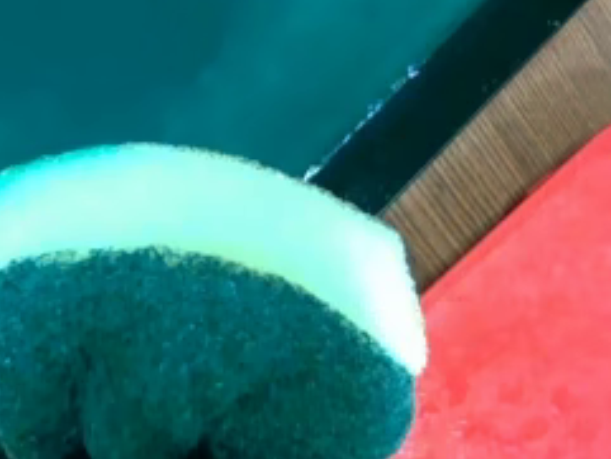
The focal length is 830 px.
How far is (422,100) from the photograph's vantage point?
26.8cm

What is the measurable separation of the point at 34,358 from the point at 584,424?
292 mm

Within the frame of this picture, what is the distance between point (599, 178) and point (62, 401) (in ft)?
0.888

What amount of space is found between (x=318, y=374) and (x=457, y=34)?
0.704 feet

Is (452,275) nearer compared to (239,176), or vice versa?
(239,176)

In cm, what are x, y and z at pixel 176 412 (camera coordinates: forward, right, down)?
(8.5, -1.3, 1.9)

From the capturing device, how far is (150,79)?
0.239 metres

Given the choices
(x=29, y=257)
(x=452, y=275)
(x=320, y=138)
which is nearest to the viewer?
(x=29, y=257)

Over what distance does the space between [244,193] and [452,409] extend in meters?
0.244

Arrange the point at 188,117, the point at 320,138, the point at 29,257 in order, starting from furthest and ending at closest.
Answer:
1. the point at 320,138
2. the point at 188,117
3. the point at 29,257

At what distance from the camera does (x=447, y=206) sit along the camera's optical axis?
0.971 ft

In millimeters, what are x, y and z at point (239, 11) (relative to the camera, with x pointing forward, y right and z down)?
(248, -20, -66)

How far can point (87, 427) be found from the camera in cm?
8.4

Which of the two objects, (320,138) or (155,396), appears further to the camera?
(320,138)

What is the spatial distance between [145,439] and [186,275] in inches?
0.81

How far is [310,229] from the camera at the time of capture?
0.266 ft

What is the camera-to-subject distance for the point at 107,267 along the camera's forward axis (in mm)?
72

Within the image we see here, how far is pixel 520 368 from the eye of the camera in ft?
1.042

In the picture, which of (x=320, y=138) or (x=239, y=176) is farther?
(x=320, y=138)

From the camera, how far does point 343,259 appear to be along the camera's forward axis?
8.3 cm

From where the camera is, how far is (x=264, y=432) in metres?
0.091

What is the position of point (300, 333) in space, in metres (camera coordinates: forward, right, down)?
(0.081, -0.001, 0.010)

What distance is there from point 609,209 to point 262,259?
27.2 cm
